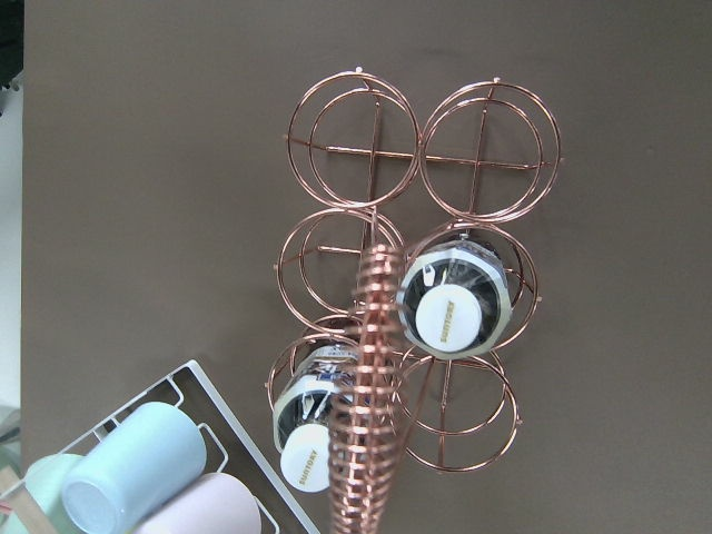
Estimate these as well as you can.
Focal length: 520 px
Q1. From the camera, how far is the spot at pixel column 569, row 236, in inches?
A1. 16.8 in.

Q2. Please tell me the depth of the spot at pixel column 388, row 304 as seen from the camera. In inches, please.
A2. 11.0 in.

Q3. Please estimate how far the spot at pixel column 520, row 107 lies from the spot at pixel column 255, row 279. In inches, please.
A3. 10.7 in.

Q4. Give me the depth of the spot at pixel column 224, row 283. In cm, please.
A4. 48.0 cm.

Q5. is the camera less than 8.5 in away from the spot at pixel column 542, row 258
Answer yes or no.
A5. No.

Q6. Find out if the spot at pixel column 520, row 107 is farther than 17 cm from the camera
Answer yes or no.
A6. Yes.

